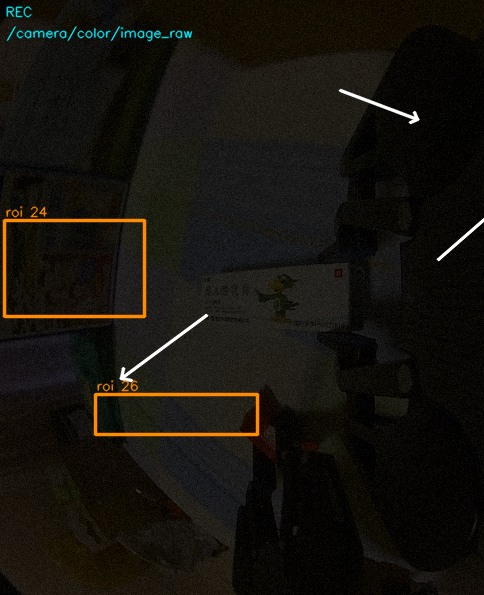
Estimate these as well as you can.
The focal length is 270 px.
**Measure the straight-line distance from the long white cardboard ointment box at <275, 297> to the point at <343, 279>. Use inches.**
Around 1.5 inches.

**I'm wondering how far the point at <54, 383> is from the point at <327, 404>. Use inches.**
Around 53.6 inches.

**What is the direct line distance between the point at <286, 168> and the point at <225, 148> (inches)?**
I'd say 2.8 inches.

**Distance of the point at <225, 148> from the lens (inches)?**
It's roughly 8.8 inches from the lens.

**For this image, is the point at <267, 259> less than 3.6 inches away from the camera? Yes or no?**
no

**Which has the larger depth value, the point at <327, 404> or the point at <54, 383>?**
It would be the point at <54, 383>.

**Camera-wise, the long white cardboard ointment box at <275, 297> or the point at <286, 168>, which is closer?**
The long white cardboard ointment box at <275, 297> is nearer the lens.

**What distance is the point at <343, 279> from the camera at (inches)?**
The point at <343, 279> sits about 4.7 inches away.

